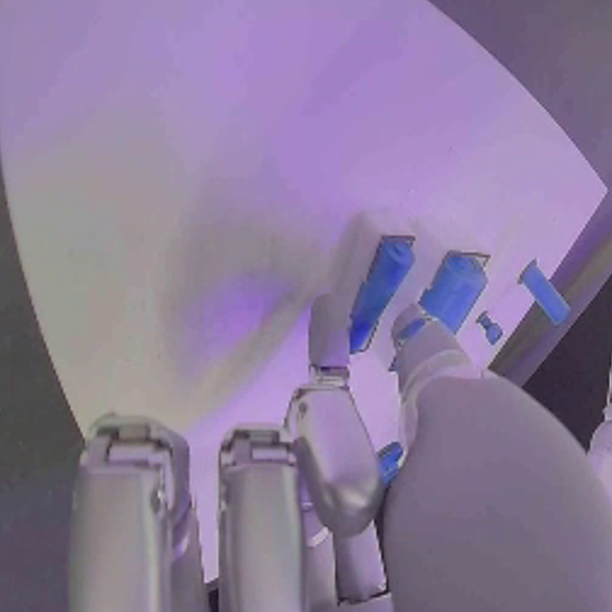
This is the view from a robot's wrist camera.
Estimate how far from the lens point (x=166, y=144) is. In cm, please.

8.3 cm

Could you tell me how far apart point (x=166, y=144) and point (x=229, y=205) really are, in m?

0.025 m

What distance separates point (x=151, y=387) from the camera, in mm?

122 mm

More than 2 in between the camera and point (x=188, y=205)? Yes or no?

yes

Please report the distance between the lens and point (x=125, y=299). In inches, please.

3.9 in

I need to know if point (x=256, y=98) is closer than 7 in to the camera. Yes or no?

yes

